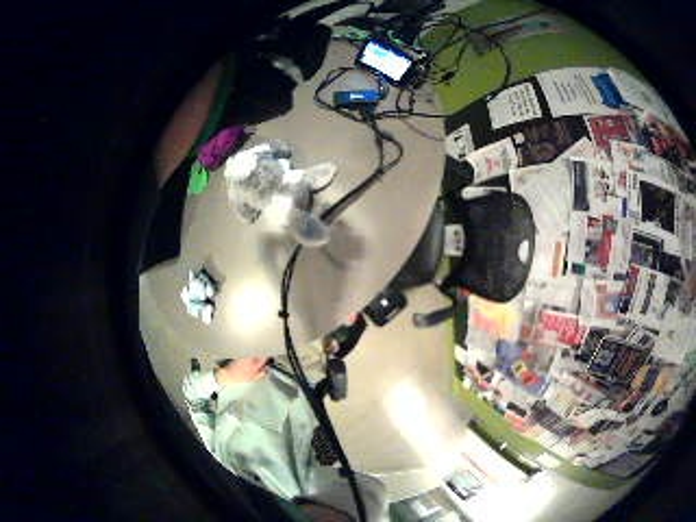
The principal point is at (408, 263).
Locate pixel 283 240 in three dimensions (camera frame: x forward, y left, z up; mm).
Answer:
(253, 210, 38)

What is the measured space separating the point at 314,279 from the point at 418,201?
26.0 cm

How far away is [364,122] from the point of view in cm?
28.5

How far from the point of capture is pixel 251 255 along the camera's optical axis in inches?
8.87

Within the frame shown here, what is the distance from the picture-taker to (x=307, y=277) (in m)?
0.279

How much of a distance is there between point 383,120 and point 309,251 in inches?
12.37

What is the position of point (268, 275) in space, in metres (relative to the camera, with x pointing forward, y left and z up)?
(0.245, 0.240, -0.021)

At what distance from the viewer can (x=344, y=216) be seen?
0.299m

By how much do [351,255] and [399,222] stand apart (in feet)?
0.373

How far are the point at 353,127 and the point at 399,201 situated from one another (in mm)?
185

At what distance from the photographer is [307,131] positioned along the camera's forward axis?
23.4cm

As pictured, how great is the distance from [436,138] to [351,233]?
12.37 inches

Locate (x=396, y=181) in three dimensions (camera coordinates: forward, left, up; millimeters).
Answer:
(336, 23, 164)

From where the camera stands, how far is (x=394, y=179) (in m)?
0.333

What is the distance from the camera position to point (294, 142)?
22.9 cm

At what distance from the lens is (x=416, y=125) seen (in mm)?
338

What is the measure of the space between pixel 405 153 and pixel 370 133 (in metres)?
0.086

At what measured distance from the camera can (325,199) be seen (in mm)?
278
